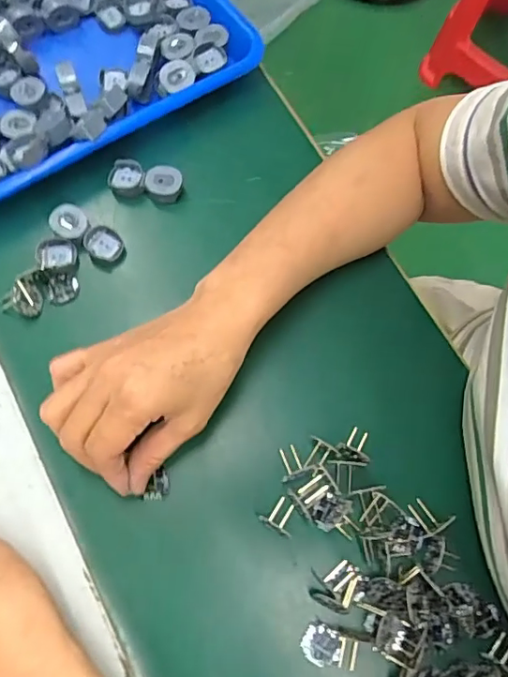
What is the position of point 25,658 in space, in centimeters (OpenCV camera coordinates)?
(-10.7, 15.1, 25.0)

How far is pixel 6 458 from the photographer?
0.361 meters

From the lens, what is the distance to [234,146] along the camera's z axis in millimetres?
445

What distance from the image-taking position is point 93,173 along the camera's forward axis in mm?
419

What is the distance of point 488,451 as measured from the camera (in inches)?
12.82

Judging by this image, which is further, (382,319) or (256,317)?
(382,319)

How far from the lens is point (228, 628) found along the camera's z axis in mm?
335

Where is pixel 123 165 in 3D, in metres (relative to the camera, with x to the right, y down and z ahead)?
(-0.103, -0.136, 0.421)

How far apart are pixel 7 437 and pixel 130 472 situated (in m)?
0.101

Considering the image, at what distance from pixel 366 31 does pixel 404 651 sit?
149.3cm

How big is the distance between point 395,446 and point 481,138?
20.9 centimetres

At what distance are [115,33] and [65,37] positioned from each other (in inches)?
1.69

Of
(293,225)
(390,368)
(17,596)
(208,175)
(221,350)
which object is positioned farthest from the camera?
(208,175)

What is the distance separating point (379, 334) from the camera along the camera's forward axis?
0.396 meters

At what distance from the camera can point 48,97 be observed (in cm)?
42.9

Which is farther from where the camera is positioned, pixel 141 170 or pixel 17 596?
pixel 141 170

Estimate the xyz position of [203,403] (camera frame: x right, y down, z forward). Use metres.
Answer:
(-0.030, 0.039, 0.319)

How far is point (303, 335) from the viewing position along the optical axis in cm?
38.8

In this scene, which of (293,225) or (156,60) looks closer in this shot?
(293,225)

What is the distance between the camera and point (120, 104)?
1.380 feet

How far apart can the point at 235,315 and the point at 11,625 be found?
19.9cm

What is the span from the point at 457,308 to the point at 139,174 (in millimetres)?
334

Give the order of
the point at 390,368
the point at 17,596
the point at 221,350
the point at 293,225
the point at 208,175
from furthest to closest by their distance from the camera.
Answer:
the point at 208,175
the point at 390,368
the point at 293,225
the point at 221,350
the point at 17,596
